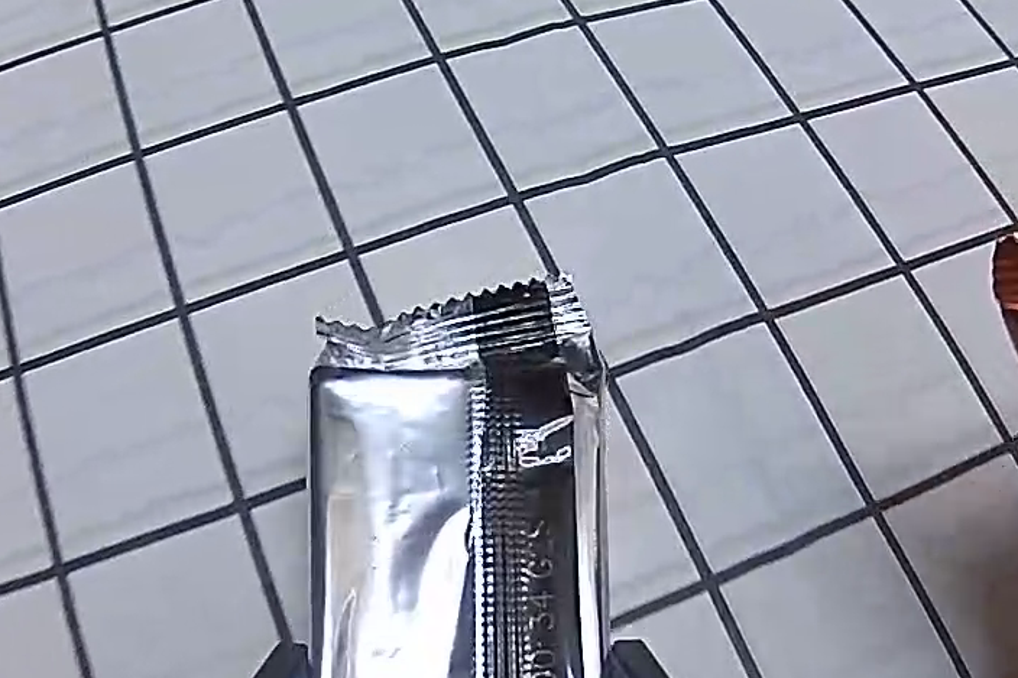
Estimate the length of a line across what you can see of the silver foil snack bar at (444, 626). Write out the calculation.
Physical span ≈ 4.1 cm
Edge pixels: (313, 626), (605, 626)
Span in the image = 605 - 313 = 292 px
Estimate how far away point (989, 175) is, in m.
0.246
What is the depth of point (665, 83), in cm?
25.7
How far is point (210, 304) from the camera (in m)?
0.229
